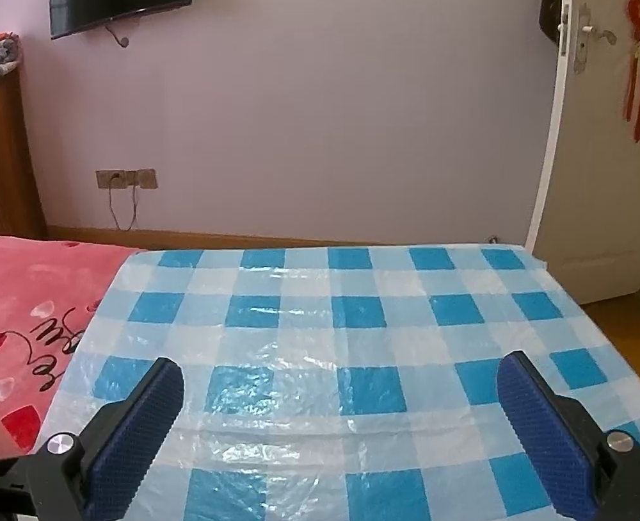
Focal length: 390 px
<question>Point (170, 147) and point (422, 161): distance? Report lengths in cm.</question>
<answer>104.2 cm</answer>
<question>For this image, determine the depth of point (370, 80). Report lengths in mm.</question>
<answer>1311 mm</answer>
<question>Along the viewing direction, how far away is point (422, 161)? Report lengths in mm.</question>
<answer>1453 mm</answer>
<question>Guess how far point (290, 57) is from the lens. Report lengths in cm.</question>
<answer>129.6 cm</answer>
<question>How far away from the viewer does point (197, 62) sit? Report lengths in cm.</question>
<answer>133.5 cm</answer>
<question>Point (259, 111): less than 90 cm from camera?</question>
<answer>nope</answer>
